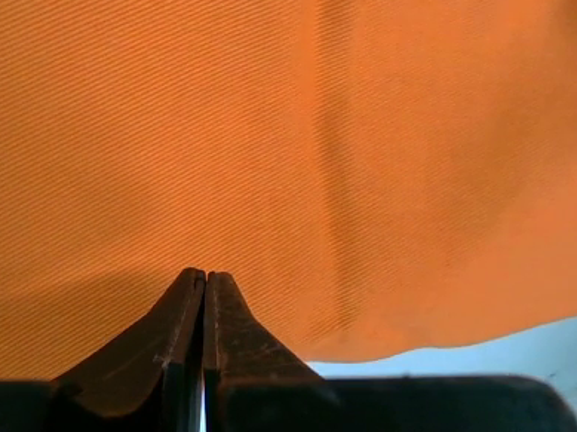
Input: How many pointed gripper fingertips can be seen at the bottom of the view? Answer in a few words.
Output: Two gripper fingertips
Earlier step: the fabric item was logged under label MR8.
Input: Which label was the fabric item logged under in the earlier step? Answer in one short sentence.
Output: The fabric item was logged under label MR8.
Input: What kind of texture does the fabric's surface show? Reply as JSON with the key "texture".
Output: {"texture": "fine diagonal ribbing"}
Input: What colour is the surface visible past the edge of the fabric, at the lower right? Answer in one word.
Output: White
Input: In this image, is the orange cloth seen at (195,61) over 14 inches away from the camera? Answer yes or no.
Output: no
